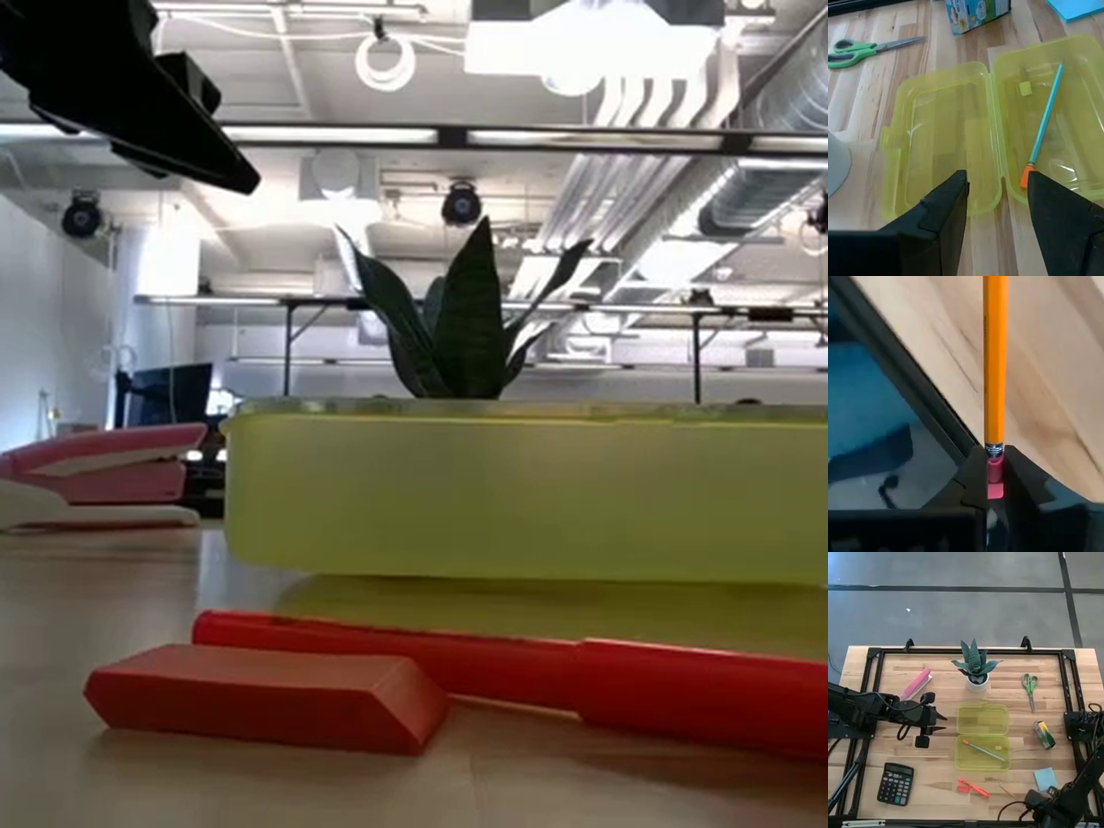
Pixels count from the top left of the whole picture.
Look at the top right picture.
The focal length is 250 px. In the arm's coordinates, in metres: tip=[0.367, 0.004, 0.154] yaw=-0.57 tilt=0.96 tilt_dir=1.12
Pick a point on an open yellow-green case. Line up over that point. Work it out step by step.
Open yellow-green case: pixel (1023, 131)
Where the gripper would land: (1017, 252)
Gap right in the image ~ 0.020 m
Gap up in the image ~ 0.142 m
Image right, in the arm's axes = (cos(yaw), sin(yaw)) = (cos(-0.57), sin(-0.57)) = (0.842, -0.540)
Image up, in the arm's axes = (-sin(yaw), cos(yaw)) = (0.540, 0.842)
Move = gap right * image right + gap up * image up = 0.020 * (0.842, -0.540) + 0.142 * (0.540, 0.842) = (0.094, 0.109) m
New position = tip + move = (0.367, 0.004) + (0.094, 0.109) = (0.461, 0.113) m
Distance to move = sqrt(0.094**2 + 0.109**2) = 0.144 m
Lined up before the move (within 0.02 m)? 0.144 >= 0.02, so no
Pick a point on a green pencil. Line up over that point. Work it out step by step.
Green pencil: pixel (1047, 115)
Where the gripper would land: (1017, 252)
Gap right in the image ~ 0.050 m
Gap up in the image ~ 0.157 m
Image right, in the arm's axes = (cos(yaw), sin(yaw)) = (cos(-0.57), sin(-0.57)) = (0.842, -0.540)
Image up, in the arm's axes = (-sin(yaw), cos(yaw)) = (0.540, 0.842)
Move = gap right * image right + gap up * image up = 0.050 * (0.842, -0.540) + 0.157 * (0.540, 0.842) = (0.127, 0.105) m
New position = tip + move = (0.367, 0.004) + (0.127, 0.105) = (0.494, 0.109) m
Distance to move = sqrt(0.127**2 + 0.105**2) = 0.165 m
Lined up before the move (within 0.02 m)? 0.165 >= 0.02, so no
